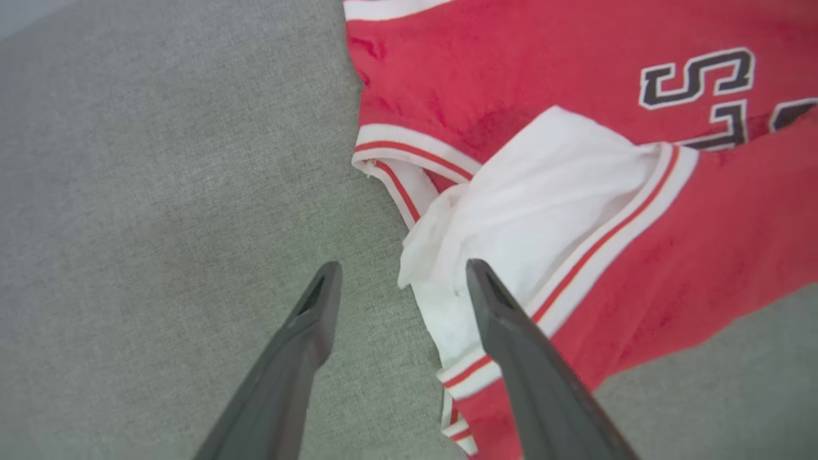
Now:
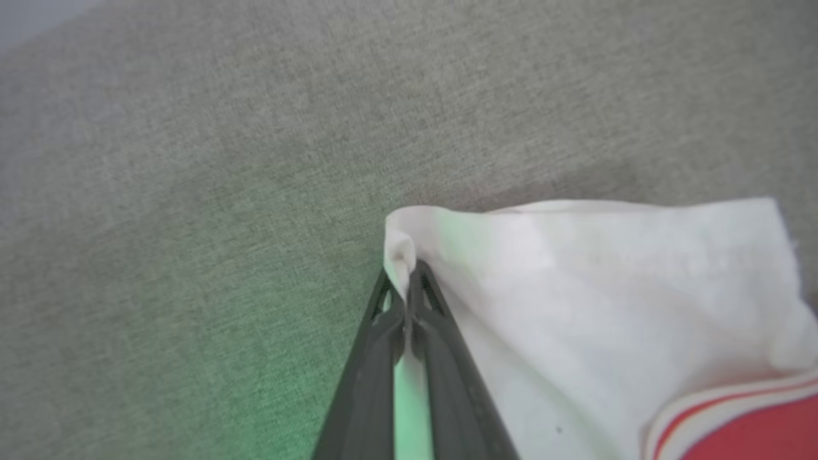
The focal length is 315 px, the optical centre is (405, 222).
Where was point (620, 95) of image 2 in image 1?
out of view
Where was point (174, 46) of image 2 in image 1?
out of view
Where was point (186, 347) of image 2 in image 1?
[312, 78]
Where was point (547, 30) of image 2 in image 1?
out of view
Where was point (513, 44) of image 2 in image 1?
out of view
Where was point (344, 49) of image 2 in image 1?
out of view
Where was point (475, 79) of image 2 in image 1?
out of view
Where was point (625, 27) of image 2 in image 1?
out of view
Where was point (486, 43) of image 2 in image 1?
out of view
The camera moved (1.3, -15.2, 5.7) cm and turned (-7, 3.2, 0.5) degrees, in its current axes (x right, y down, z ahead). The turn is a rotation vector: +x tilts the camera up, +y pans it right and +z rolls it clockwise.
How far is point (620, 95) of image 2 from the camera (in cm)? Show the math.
In image 1: out of view, so can't triangulate
Depth ≈ 12.3 cm
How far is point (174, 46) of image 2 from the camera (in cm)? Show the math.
In image 1: out of view, so can't triangulate
Depth ≈ 11.4 cm
